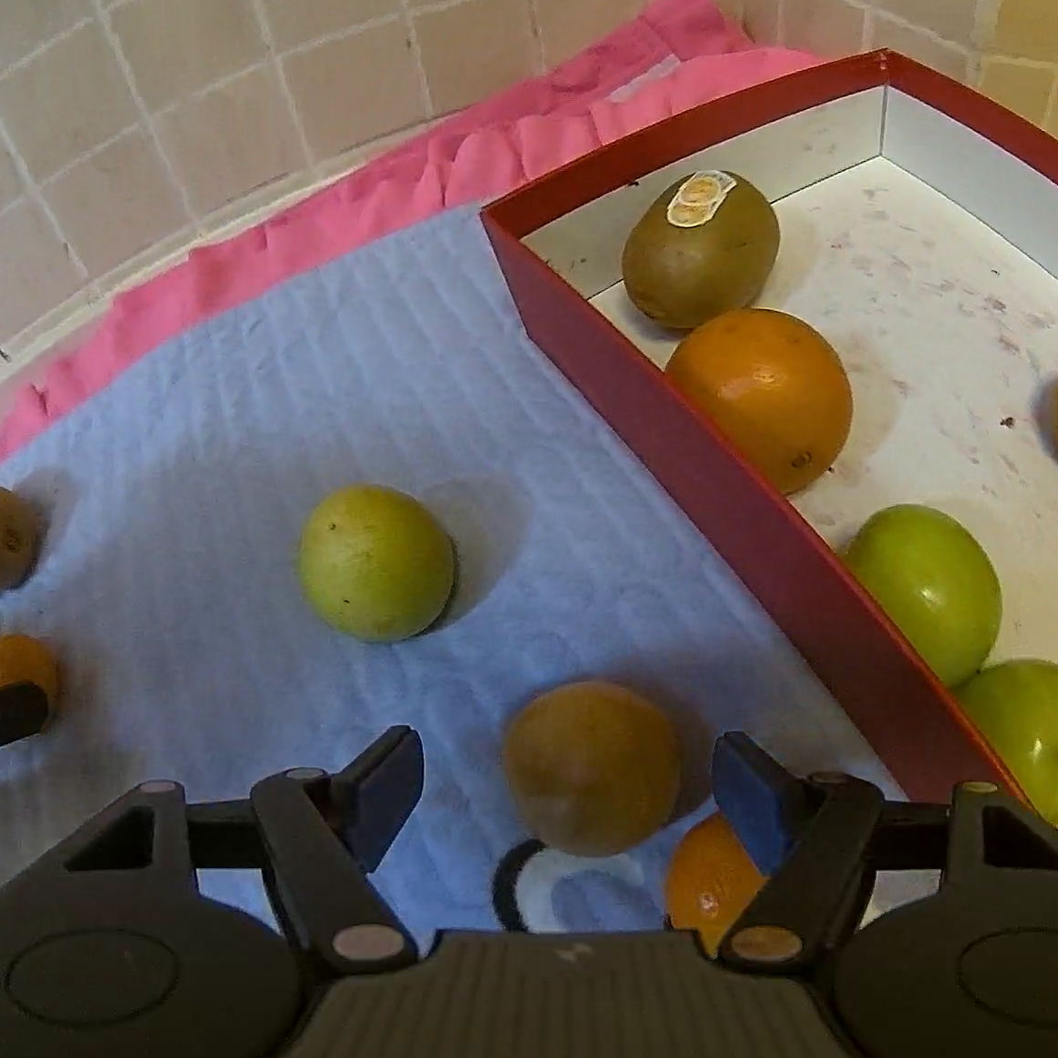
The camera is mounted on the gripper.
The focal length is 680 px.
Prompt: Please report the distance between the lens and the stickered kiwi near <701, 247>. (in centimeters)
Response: 21.0 cm

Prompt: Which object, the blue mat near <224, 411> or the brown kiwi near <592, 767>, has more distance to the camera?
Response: The blue mat

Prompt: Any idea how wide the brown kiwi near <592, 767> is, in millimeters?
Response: 43 mm

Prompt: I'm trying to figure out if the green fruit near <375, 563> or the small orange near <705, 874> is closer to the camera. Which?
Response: The small orange

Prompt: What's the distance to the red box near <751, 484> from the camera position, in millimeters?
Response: 151 mm

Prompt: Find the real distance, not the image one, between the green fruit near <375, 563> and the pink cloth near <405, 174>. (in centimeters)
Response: 25.9 cm

